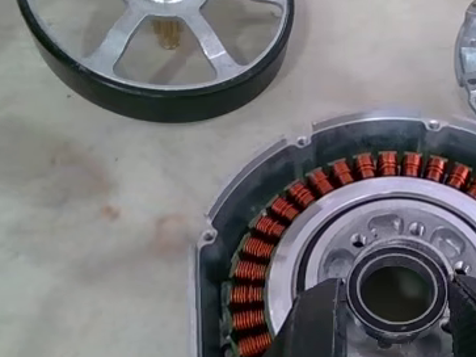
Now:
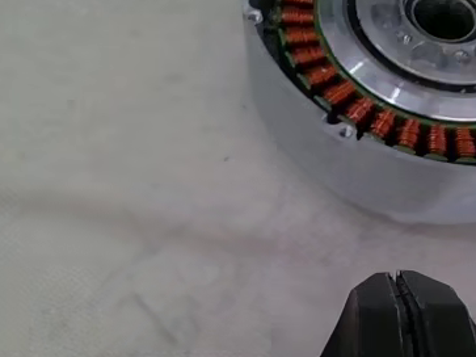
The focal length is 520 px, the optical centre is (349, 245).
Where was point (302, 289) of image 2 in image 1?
out of view
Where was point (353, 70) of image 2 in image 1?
out of view
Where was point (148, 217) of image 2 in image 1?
out of view
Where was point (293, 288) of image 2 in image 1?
out of view
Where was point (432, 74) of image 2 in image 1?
out of view
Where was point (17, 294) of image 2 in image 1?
out of view
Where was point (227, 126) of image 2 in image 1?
out of view
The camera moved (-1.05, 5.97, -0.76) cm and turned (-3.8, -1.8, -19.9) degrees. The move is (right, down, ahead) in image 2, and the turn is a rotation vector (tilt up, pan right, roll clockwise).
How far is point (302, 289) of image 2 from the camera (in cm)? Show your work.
Same point in image 1: out of view, so can't triangulate
Estimated depth ~ 11.8 cm
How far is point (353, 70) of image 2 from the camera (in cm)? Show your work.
Same point in image 1: out of view, so can't triangulate
Estimated depth ~ 11.3 cm
